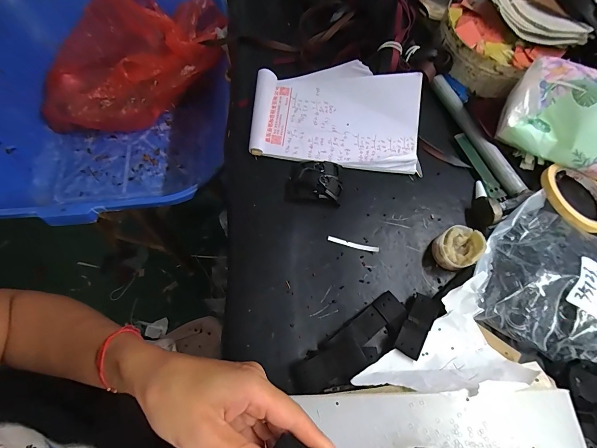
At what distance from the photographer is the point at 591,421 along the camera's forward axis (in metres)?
0.263

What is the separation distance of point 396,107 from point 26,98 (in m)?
0.817

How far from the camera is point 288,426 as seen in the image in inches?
7.89

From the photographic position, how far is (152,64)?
0.688 m

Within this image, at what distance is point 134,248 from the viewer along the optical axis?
104.5 centimetres

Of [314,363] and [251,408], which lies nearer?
[251,408]

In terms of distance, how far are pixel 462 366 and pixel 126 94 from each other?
0.793 meters

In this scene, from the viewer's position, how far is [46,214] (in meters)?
0.472

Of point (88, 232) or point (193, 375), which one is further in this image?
point (88, 232)

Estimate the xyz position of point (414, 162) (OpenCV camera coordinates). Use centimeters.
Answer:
(14.7, -7.8, 39.5)

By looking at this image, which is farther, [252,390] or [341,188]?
[341,188]

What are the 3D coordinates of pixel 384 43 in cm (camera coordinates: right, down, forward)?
(11.8, -24.9, 42.9)

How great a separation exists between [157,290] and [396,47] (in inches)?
38.95

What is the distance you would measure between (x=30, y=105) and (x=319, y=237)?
0.774 m

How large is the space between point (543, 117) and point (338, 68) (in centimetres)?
26.1

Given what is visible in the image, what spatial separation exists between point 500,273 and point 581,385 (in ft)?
0.371

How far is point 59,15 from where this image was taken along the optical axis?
734 mm

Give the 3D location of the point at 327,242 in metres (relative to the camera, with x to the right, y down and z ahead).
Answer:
(0.034, 0.022, 0.363)

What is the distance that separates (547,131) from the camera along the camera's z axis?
37.6 centimetres

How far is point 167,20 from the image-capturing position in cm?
65.0

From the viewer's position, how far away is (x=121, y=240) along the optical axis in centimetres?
105.6

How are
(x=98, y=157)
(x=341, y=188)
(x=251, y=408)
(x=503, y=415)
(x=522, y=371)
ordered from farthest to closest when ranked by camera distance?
(x=98, y=157) > (x=341, y=188) > (x=522, y=371) > (x=503, y=415) > (x=251, y=408)

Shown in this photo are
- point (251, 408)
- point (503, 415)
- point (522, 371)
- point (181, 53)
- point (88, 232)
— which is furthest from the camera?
point (88, 232)
